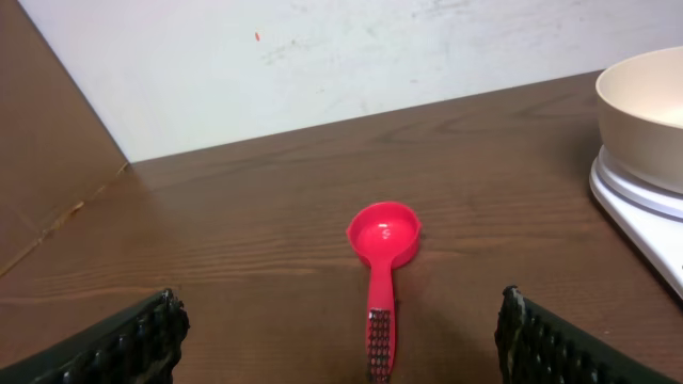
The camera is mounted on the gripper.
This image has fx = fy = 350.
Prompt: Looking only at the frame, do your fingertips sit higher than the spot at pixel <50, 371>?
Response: Yes.

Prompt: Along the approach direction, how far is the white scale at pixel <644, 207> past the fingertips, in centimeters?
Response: Projected onto the approach axis, the distance from the fingertips to the white scale at pixel <644, 207> comes to 16.1 cm.

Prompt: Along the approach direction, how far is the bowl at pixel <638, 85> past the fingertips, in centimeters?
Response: Projected onto the approach axis, the distance from the fingertips to the bowl at pixel <638, 85> comes to 24.6 cm.

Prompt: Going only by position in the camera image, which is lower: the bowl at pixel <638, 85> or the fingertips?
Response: In the camera image, the fingertips appear lower than the bowl at pixel <638, 85>.

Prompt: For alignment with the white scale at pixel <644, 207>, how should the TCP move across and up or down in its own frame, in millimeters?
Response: To line the gripper up with the white scale at pixel <644, 207> in its own frame, it should move 230 mm right and 54 mm down.

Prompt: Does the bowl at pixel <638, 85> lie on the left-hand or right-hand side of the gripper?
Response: To bring the tool in line with the bowl at pixel <638, 85>, nudge it right.

